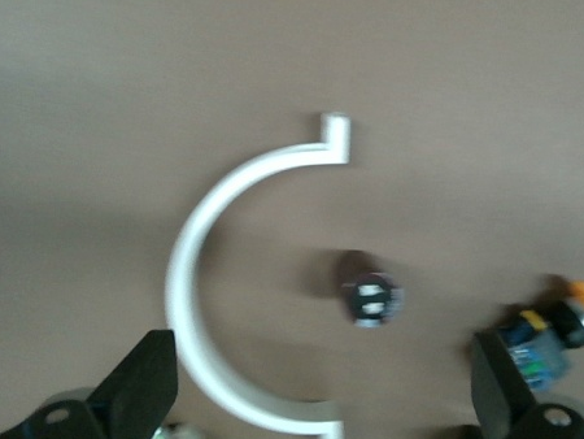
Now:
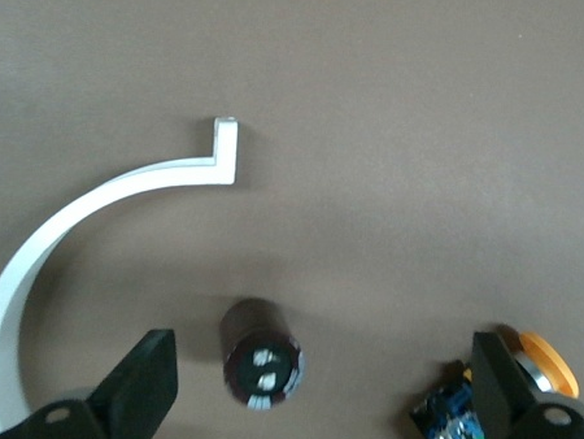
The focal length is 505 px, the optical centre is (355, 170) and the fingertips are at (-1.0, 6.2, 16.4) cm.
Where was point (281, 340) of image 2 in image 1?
[380, 280]
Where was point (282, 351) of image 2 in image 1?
[381, 287]
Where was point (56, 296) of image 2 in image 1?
[219, 247]
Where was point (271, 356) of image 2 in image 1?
[373, 290]
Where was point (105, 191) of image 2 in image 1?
[249, 171]
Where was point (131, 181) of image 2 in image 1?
[268, 162]
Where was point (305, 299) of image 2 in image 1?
[397, 251]
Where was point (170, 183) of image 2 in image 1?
[297, 164]
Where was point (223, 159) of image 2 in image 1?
[335, 144]
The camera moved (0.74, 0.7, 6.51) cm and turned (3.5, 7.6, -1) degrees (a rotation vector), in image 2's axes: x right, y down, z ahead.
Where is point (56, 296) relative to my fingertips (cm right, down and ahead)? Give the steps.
Match in image 1: (219, 247)
Lens distortion: small
With the camera's turn undone = (219, 247) rotated by (-3.5, -7.6, 1) degrees = (140, 280)
Shift in x = 140 - 56 = 84 px
Pixels from centre = 140 - 355 = -215 px
Depth = (focal length * move right - pixels from centre * move ahead) / shift = (505 * 0.74 - (-215) * 6.51) / 84 = (373.7 - (-1399.65)) / 84 = 1773.35 / 84 = 21.1 cm
Right of the camera ~ -12.7 cm
Down from the camera ~ 5.3 cm
Offset = (right, down, depth) - fingertips = (-12.7, 5.3, 21.1) - (-1.0, 6.2, 16.4) = (-11.7, -0.9, 4.7) cm
Between the fingers? no
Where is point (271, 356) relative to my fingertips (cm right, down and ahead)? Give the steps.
Match in image 1: (373, 290)
Lens distortion: small
With the camera's turn undone = (373, 290) rotated by (-3.5, -7.6, 1) degrees = (303, 323)
Shift in y = 323 - 356 = -33 px
Pixels from centre = 323 - 170 = 153 px
Depth = (focal length * move down - pixels from centre * move ahead) / shift = (505 * 0.7 - 153 * 6.51) / (-33) = (353.5 - 996.03) / (-33) = -642.53 / (-33) = 19.5 cm
Right of the camera = (x - centre x) * depth / focal length = (271 - 355) * 19.5 / 505 = -3.2 cm
Down from the camera = (y - centre y) * depth / focal length = (356 - 170) * 19.5 / 505 = 7.2 cm
Offset = (right, down, depth) - fingertips = (-3.2, 7.2, 19.5) - (-1.0, 6.2, 16.4) = (-2.2, 1.0, 3.1) cm
Between the fingers? no
